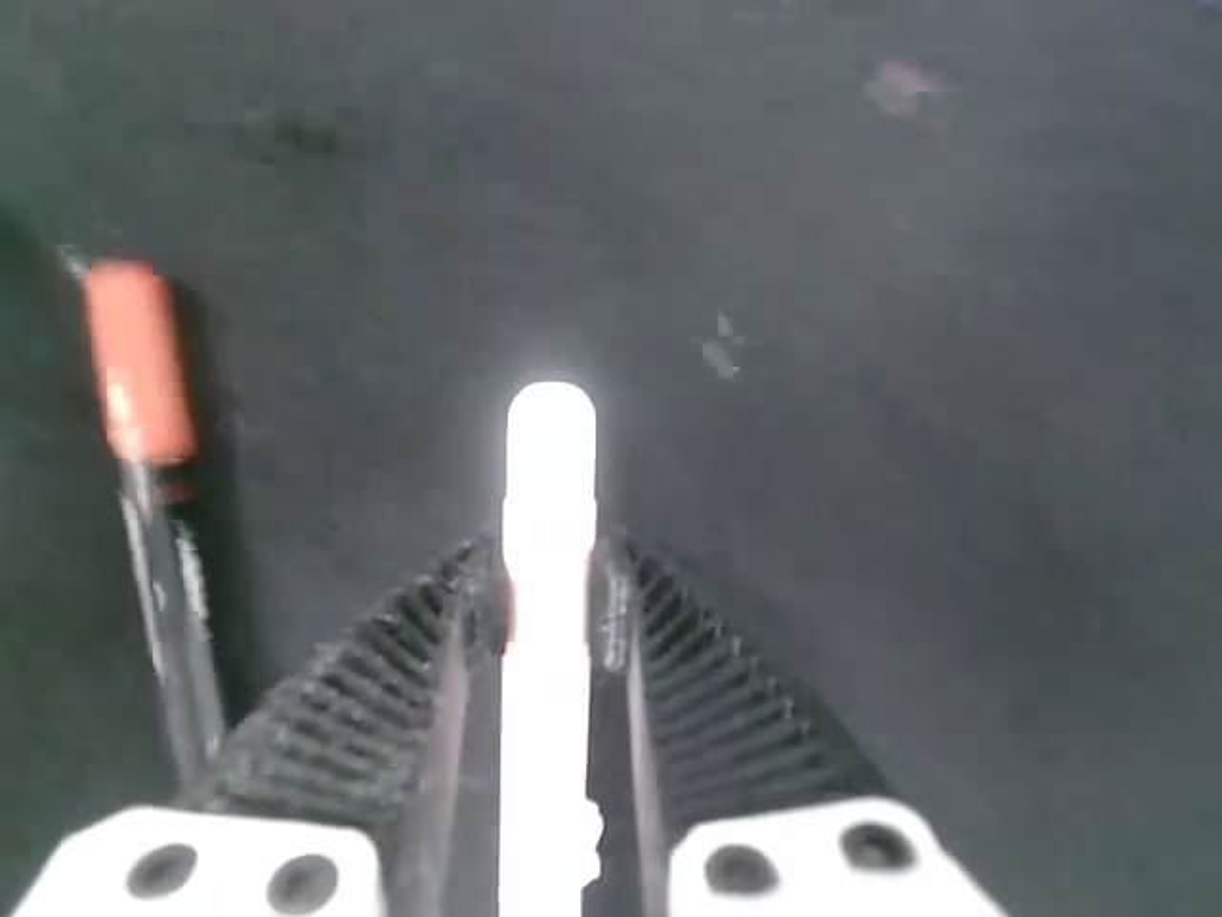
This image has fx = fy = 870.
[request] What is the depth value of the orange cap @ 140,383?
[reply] approximately 11.5 centimeters
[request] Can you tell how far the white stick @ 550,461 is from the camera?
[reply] approximately 12.3 centimeters
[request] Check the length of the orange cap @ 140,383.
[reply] approximately 2.8 centimeters
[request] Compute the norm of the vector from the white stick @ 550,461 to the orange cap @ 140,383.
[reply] approximately 5.5 centimeters
